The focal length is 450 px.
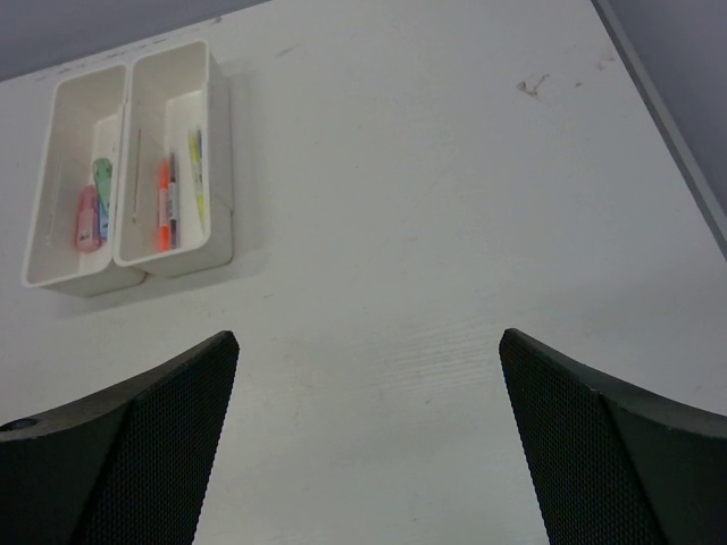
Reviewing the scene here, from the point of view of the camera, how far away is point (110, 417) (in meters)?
0.081

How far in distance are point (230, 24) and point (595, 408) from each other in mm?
668

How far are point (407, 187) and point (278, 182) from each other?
0.461ft

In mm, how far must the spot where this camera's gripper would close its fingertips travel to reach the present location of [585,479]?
77

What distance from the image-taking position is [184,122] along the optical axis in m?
0.534

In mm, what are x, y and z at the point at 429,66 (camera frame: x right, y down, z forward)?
(65, -242, 503)

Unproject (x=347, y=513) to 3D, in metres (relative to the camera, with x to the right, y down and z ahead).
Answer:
(-0.020, 0.185, 0.351)

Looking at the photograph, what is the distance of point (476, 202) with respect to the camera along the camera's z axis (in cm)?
43.1

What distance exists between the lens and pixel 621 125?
1.416 ft

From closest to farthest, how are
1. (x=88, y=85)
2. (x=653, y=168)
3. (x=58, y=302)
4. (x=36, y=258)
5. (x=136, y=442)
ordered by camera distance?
1. (x=136, y=442)
2. (x=653, y=168)
3. (x=36, y=258)
4. (x=58, y=302)
5. (x=88, y=85)

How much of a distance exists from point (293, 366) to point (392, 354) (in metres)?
0.090

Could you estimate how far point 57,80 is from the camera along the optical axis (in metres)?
0.620

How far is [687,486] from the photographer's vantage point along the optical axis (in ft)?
0.207

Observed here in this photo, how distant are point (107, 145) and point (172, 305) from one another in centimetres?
24.8

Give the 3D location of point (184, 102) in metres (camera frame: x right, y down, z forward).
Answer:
(-0.232, -0.218, 0.546)

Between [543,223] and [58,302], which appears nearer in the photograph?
[543,223]

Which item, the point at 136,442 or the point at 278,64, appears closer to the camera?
the point at 136,442

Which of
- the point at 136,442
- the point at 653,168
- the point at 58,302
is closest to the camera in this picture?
the point at 136,442

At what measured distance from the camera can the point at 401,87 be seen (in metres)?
0.499

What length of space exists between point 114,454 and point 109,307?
17.66 inches

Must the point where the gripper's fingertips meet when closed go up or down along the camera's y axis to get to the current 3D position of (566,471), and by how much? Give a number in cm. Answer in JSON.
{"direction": "down", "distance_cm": 2.6}

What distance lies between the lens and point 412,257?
0.422 m

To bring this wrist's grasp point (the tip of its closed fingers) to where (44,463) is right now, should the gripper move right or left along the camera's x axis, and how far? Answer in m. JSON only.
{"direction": "left", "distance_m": 0.045}

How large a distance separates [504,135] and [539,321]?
196 mm

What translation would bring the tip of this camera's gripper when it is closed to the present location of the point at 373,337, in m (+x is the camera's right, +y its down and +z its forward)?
(0.002, 0.034, 0.251)

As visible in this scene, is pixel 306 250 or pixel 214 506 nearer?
pixel 214 506

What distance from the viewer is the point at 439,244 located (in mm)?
422
